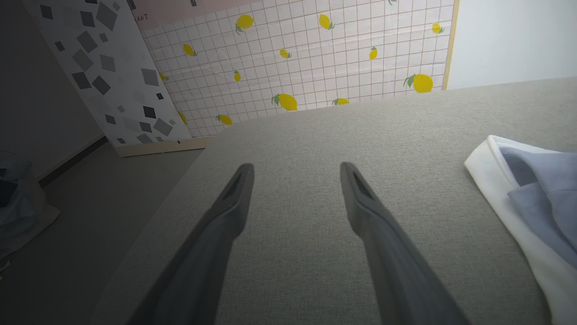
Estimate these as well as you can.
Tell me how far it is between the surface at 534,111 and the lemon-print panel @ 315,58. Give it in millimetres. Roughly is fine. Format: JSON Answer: {"estimate_mm": 720}
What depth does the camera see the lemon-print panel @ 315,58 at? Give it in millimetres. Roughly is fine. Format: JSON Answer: {"estimate_mm": 905}
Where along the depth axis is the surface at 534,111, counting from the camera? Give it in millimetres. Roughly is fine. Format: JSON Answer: {"estimate_mm": 323}
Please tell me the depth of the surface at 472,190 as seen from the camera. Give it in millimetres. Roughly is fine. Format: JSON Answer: {"estimate_mm": 234}
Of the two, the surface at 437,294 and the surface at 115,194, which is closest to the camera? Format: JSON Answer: {"estimate": "surface at 437,294"}
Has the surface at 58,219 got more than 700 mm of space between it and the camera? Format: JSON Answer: {"estimate": true}
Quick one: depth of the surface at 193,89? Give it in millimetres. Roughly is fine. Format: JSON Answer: {"estimate_mm": 1036}
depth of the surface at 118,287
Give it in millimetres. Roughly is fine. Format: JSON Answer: {"estimate_mm": 255}
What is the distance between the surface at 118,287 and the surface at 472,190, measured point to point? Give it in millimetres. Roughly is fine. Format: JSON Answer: {"estimate_mm": 423}
